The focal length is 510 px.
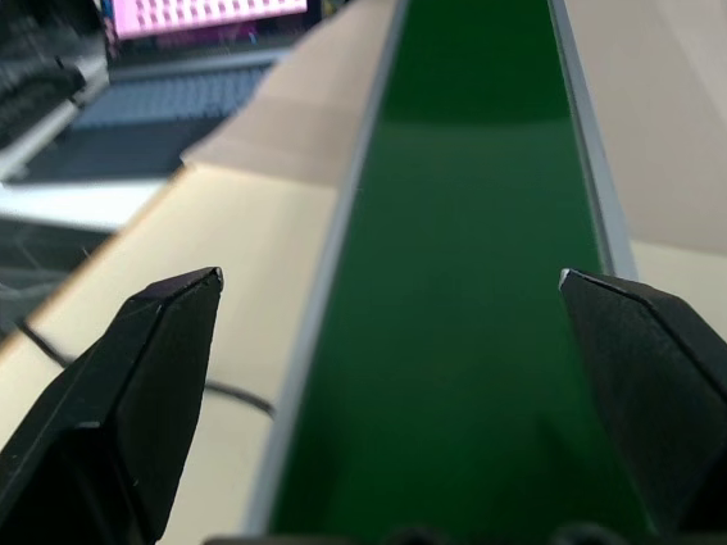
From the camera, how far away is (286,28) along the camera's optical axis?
609 millimetres

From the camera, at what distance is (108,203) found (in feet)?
1.45

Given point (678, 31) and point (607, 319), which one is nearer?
point (607, 319)

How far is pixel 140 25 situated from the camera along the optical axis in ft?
2.10

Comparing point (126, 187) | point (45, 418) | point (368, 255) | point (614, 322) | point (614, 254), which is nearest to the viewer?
point (45, 418)

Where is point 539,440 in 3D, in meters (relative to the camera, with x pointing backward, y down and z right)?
(-0.102, 0.034, 0.035)

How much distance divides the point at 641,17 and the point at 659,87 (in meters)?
0.11

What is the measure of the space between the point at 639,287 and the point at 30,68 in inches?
29.66

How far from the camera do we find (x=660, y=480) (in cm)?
7.4

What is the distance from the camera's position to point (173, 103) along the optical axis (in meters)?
0.54

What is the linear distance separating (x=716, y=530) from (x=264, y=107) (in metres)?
0.39

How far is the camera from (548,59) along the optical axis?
22.5cm

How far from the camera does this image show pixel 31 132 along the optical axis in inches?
21.71

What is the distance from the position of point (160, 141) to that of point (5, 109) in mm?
227

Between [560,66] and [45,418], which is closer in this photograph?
[45,418]

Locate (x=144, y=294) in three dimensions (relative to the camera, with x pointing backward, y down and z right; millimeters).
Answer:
(-83, 4, -37)

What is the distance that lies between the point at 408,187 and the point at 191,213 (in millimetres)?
193

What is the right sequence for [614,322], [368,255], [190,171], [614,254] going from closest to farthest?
[614,322]
[368,255]
[614,254]
[190,171]

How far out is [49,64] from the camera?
614 millimetres

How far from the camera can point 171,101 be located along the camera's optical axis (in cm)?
54.7

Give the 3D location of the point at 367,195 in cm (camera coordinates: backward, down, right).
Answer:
(-18.0, -2.7, 0.1)

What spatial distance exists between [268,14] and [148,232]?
41.3 cm

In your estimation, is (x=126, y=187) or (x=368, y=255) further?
(x=126, y=187)
